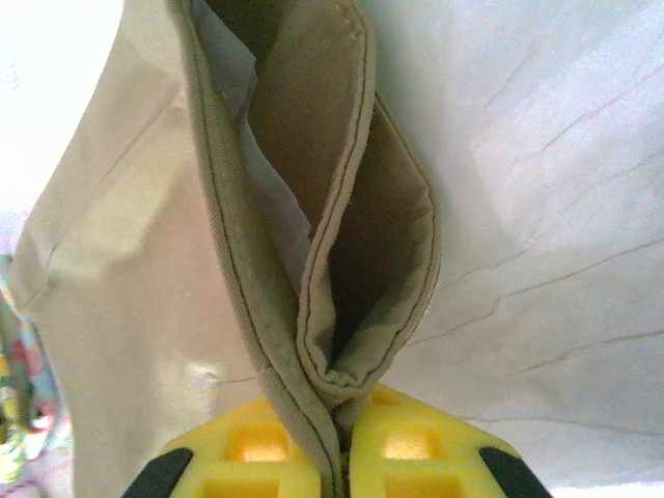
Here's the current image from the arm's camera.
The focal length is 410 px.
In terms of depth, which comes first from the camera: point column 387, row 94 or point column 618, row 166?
point column 618, row 166

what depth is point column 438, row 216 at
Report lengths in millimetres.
100

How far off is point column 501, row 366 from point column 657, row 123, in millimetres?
60

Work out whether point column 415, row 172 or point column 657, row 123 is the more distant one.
point column 415, row 172

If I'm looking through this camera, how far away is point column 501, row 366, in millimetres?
99

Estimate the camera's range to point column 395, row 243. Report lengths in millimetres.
104

